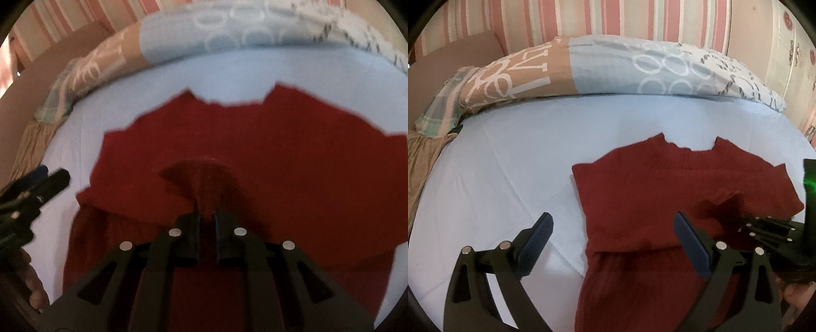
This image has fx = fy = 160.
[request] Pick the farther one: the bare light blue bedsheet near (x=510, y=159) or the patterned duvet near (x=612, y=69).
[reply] patterned duvet
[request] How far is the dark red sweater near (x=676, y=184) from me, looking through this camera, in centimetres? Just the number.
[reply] 22.3
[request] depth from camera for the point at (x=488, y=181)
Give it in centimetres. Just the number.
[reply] 24.9
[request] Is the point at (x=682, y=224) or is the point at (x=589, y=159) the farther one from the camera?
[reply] point at (x=589, y=159)
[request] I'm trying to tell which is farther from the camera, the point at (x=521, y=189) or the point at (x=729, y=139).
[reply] point at (x=729, y=139)
